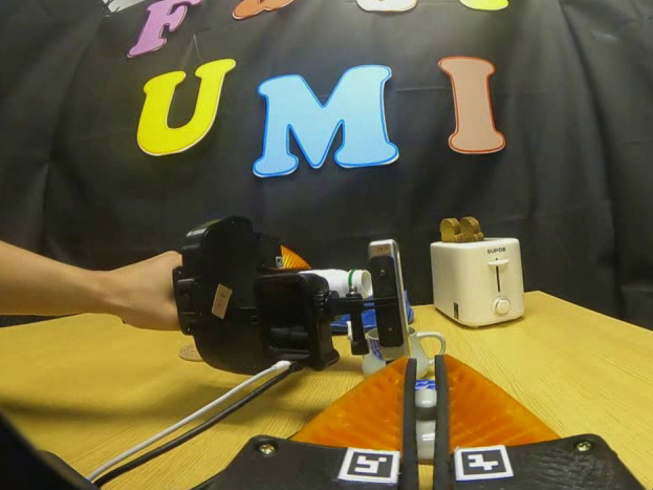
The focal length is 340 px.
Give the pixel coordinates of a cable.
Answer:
(193, 431)

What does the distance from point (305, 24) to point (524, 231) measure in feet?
3.080

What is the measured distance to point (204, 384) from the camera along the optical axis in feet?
1.239

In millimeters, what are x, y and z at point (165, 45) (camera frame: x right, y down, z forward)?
(-654, -758, 899)

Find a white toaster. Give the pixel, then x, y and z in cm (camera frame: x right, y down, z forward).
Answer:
(479, 280), at (24.3, 7.0, 49.5)

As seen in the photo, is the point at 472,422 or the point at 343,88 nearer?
the point at 472,422

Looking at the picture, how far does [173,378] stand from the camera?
390 millimetres

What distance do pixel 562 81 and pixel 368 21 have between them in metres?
0.607

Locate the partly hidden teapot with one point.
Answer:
[422, 360]

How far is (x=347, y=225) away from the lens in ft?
2.561

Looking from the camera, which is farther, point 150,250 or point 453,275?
point 150,250

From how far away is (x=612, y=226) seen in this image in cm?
52.9

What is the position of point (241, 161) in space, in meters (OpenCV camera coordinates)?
(-0.225, -0.231, 0.808)

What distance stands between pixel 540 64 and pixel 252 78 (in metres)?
0.820

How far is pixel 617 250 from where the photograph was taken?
1.685 ft

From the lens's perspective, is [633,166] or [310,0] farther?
[310,0]

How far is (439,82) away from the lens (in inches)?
28.87

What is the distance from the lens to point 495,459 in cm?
5.8

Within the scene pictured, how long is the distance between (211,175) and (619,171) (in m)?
0.989

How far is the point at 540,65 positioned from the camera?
2.136ft

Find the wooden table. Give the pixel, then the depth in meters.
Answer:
[632, 397], 0.171 meters
